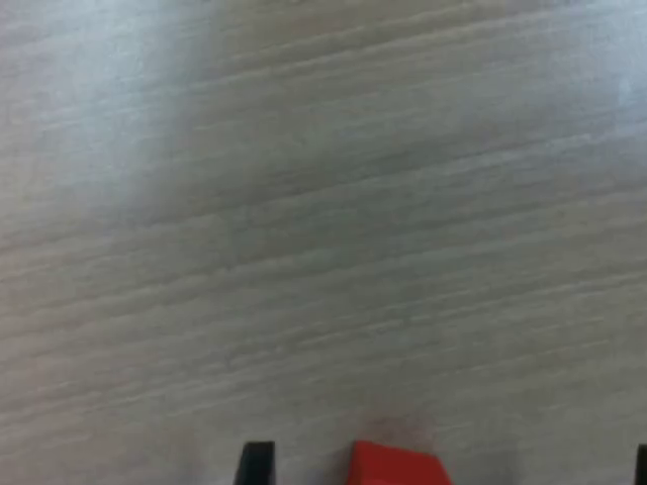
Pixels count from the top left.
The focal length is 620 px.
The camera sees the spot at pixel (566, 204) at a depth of 180 mm.
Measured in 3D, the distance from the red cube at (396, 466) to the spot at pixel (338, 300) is 48 mm.
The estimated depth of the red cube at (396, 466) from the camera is 170 mm.
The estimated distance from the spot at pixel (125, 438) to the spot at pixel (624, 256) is 155 mm.
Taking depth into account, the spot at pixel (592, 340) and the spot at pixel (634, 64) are 80 mm apart.
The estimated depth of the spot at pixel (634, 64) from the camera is 177 mm.
